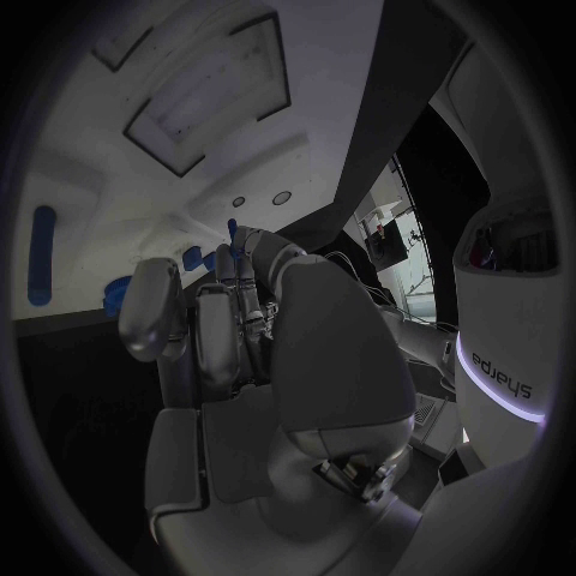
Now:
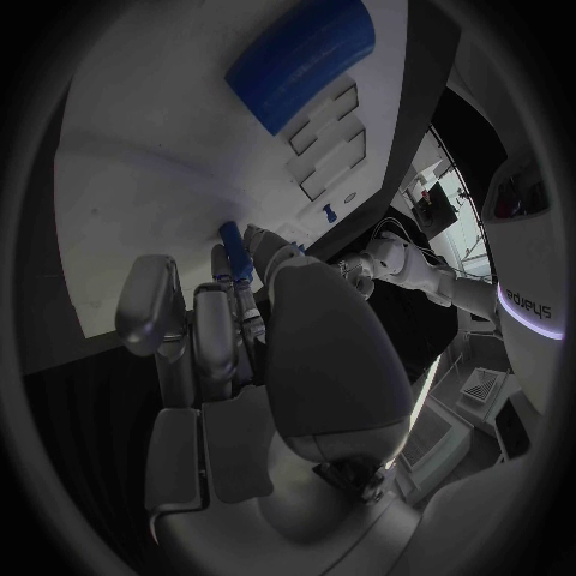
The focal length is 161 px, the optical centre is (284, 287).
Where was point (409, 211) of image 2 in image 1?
[362, 241]
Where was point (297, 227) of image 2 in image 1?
[194, 226]
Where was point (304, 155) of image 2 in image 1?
[131, 71]
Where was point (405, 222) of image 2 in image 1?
[356, 251]
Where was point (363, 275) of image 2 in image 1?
hidden
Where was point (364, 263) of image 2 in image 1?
hidden
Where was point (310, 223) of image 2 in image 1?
[218, 224]
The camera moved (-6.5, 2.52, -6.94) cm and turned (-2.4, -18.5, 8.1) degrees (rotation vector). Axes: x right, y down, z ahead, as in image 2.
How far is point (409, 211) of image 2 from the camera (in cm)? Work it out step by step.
In image 1: (362, 241)
Lens distortion: too large to triangulate
Depth by eye ~ 129.5 cm
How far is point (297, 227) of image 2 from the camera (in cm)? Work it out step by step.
In image 1: (194, 226)
Lens distortion: too large to triangulate
Depth by eye ~ 23.1 cm
